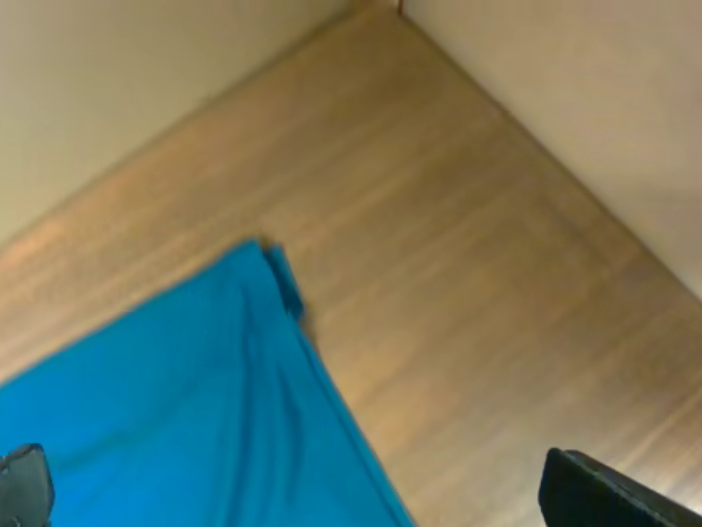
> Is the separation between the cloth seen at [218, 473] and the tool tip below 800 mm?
Yes.
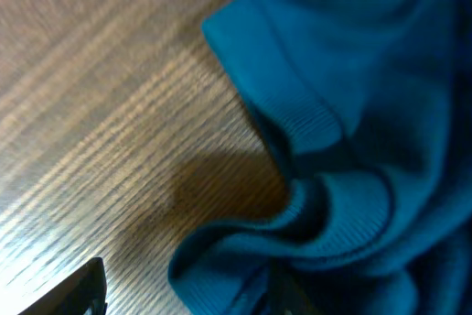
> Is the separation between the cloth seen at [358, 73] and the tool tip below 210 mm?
Yes.
